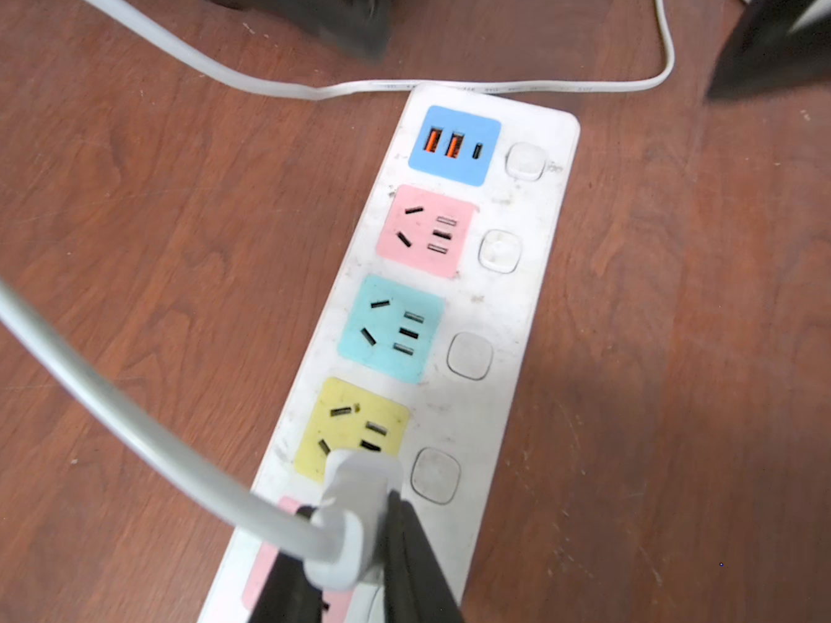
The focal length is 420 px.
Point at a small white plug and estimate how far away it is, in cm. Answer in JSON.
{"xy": [349, 519], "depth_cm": 7.5}
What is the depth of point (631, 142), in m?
0.207
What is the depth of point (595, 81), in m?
0.222
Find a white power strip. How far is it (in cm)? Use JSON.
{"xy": [432, 303], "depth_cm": 19.1}
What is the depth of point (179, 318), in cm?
20.4
